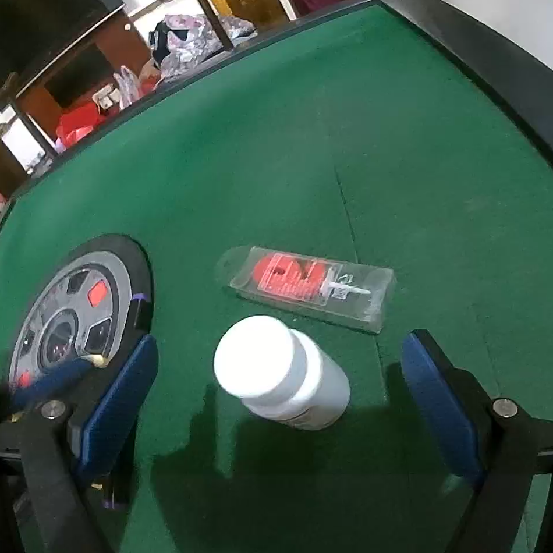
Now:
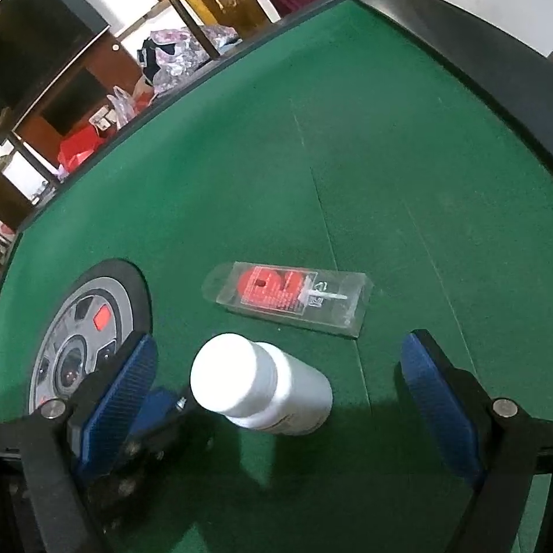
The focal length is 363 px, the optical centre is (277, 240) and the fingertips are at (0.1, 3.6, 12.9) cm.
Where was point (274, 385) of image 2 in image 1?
[303, 375]
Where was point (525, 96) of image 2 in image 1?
[545, 114]
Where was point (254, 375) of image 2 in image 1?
[290, 363]
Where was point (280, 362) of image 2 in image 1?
[311, 352]
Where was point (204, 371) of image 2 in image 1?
[231, 356]
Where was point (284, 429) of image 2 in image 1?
[303, 422]
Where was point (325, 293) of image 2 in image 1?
[349, 286]
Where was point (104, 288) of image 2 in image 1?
[102, 263]
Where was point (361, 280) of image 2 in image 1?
[387, 275]
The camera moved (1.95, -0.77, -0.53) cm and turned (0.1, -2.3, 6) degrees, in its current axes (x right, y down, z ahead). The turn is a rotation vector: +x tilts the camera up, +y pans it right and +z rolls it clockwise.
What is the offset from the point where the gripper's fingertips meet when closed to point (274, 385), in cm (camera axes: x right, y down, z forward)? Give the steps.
Same point in image 1: (303, 375)
Lens distortion: small
With the camera's turn undone = (303, 375) rotated by (-0.1, 2.3, -6) degrees = (332, 372)
Disparity in x = 332 − 274 = 58 px
Pixels from centre = 332 − 277 = 55 px
Depth = (focal length × move right − pixels from centre × move ahead) ÷ disparity = (363 × 1.95 − 55 × (-0.53)) ÷ 58 = (707.85 − (-29.15)) ÷ 58 = 737 ÷ 58 = 12.7 cm
Right of the camera ≈ -0.1 cm
Down from the camera ≈ 5.3 cm
Offset = (right, down, depth) − fingertips = (-0.1, 5.3, 12.7) − (0.1, 3.6, 12.9) = (-0.2, 1.7, -0.2) cm
Would closing now pinch that exact spot? maybe
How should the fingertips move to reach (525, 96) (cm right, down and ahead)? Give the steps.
Same point in image 1: (545, 114)
Lens distortion: too large to triangulate
Depth by eye ≈ 17.6 cm
Right of the camera ≈ 15.7 cm
Down from the camera ≈ -9.1 cm
Offset = (right, down, depth) − fingertips = (15.7, -9.1, 17.6) − (0.1, 3.6, 12.9) = (15.6, -12.7, 4.7) cm
Would closing now pinch that exact spot? no
